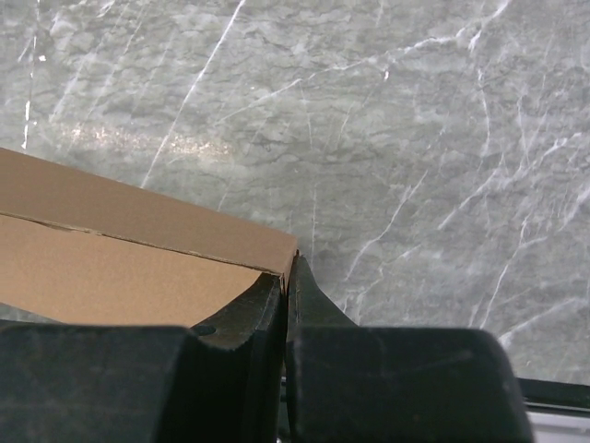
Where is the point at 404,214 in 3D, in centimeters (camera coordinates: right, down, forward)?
(9.9, -0.5, 35.2)

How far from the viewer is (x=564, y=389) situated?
0.364m

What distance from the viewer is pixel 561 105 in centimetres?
35.1

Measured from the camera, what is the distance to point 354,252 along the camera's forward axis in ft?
1.156

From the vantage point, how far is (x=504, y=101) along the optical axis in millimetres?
350

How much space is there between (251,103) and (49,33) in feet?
0.669

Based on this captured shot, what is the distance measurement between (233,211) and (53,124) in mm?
193

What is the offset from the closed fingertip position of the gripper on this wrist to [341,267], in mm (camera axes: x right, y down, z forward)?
(44, 28, 204)

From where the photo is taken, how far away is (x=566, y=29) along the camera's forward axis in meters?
0.349

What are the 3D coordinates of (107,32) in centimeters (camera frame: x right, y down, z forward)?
(-18.6, -17.9, 34.3)

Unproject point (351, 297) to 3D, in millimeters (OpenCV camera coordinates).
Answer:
(49, 76, 354)

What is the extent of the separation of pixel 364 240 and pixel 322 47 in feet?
0.622

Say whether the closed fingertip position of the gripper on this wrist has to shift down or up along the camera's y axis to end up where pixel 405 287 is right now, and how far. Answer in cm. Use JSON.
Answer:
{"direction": "down", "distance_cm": 4.8}

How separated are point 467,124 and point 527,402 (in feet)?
0.933

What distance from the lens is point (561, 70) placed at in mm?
350

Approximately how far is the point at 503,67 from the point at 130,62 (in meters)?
0.361

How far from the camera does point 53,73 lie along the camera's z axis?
1.127 feet

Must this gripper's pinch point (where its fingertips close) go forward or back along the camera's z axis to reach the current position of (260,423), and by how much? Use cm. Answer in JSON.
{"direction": "back", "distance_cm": 7.7}

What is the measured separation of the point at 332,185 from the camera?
0.350 m

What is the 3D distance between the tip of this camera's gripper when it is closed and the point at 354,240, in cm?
21.1

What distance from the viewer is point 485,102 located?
13.77 inches

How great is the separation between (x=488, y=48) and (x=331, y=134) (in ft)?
0.571
